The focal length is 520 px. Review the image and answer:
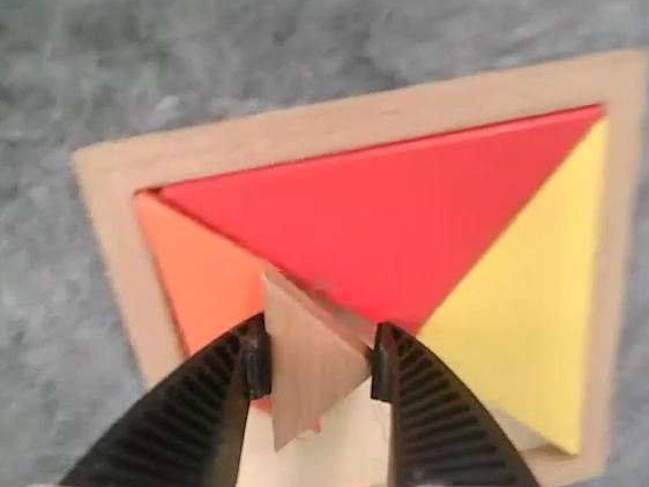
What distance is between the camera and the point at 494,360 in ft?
0.50

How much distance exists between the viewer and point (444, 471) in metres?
0.08

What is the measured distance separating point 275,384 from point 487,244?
0.07 m

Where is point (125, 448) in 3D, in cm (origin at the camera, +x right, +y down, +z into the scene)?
(-3.2, 3.3, 8.5)

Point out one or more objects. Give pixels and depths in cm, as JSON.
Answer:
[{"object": "yellow triangle", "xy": [522, 312], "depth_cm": 14.7}, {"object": "brown triangle", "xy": [303, 380], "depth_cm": 12.4}]

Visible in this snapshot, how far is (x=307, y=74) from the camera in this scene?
0.402ft

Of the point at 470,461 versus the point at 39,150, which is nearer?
the point at 470,461

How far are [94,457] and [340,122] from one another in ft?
0.27

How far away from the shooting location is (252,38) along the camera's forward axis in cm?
11.8

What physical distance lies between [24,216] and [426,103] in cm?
9.7

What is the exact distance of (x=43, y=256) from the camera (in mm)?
125

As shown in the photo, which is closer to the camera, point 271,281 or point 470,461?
point 470,461

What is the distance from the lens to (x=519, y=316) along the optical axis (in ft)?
0.48

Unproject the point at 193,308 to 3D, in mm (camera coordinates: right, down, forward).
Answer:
(-32, 16, 129)

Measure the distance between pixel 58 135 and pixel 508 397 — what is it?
0.459 feet

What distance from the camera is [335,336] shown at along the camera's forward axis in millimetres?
117

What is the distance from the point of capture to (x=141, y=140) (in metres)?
0.11

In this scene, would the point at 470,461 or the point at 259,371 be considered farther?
the point at 259,371
